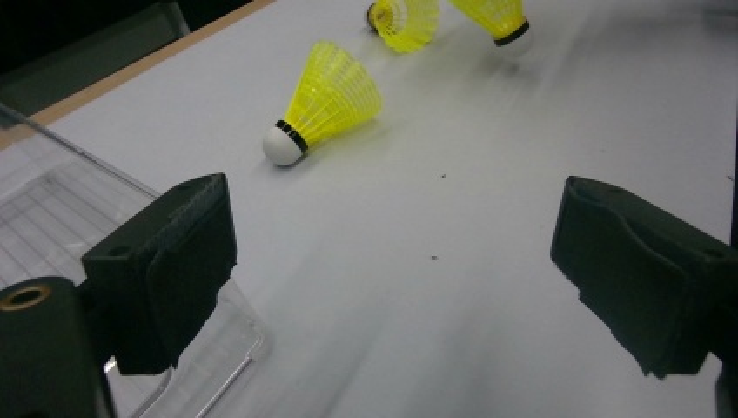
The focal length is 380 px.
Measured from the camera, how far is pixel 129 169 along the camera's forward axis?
284mm

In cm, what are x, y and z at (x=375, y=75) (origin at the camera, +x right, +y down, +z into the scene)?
(0.5, -11.8, 33.3)

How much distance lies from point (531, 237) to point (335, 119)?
14.4cm

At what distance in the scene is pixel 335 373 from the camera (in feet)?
0.518

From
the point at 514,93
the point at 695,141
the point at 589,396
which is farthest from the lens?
the point at 514,93

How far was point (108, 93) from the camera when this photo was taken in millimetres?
386

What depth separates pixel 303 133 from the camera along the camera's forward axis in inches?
9.77

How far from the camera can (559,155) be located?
23.1 centimetres

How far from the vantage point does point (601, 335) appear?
15.4cm

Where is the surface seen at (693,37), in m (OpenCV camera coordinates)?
(0.267, -0.141, 0.309)

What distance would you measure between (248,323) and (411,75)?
242 mm

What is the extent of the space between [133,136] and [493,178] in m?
0.292

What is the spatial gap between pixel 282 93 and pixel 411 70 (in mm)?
115

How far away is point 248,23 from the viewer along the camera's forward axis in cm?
47.9

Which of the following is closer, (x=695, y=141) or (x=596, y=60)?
(x=695, y=141)

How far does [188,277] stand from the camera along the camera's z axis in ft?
0.248

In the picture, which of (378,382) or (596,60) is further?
(596,60)

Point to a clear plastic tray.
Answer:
[53, 209]
